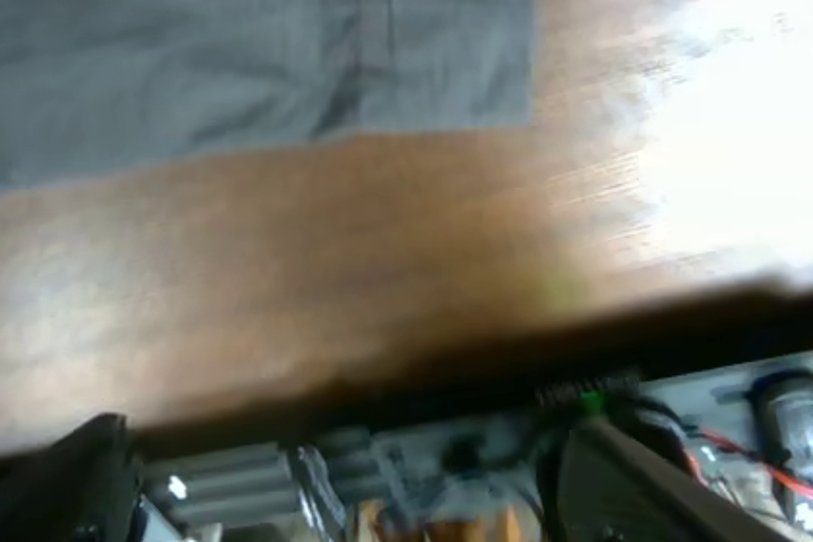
Please report the distance between the fingertips and the grey shorts at (x=14, y=28). No need to be exact.
Answer: About 19 cm.
